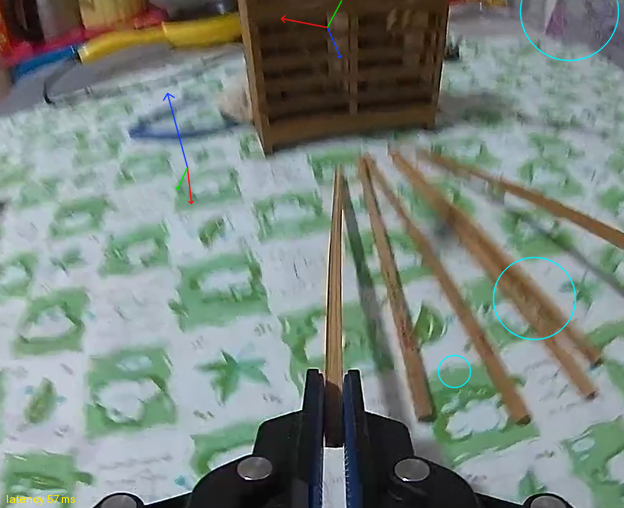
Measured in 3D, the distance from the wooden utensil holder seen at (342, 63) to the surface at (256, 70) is sixty-one millimetres.
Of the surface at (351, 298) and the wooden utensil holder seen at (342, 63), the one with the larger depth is the wooden utensil holder seen at (342, 63).
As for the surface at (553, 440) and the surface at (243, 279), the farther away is the surface at (243, 279).
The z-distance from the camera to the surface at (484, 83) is four hundred twenty-one millimetres.
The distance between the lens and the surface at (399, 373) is one hundred eighty millimetres.
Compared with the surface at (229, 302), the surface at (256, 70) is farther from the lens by sixty-four millimetres.
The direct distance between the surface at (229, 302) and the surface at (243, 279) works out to seventeen millimetres.
